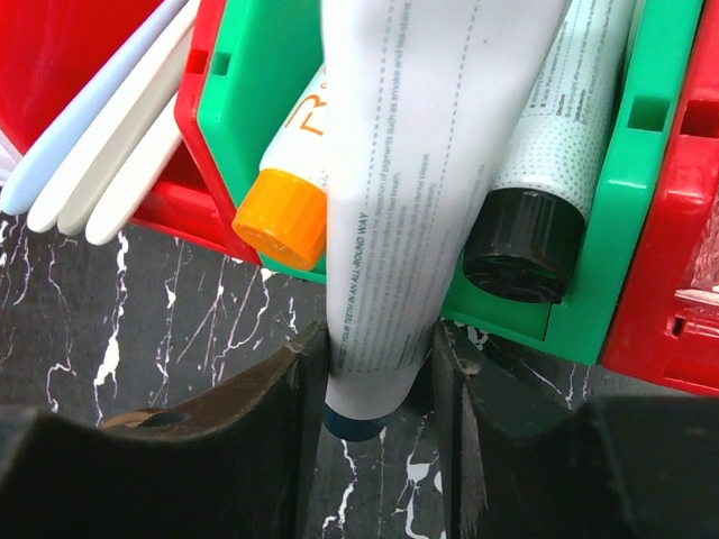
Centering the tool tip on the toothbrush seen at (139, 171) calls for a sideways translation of nine centimetres to the left.
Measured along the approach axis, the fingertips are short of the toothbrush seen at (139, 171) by seven centimetres.
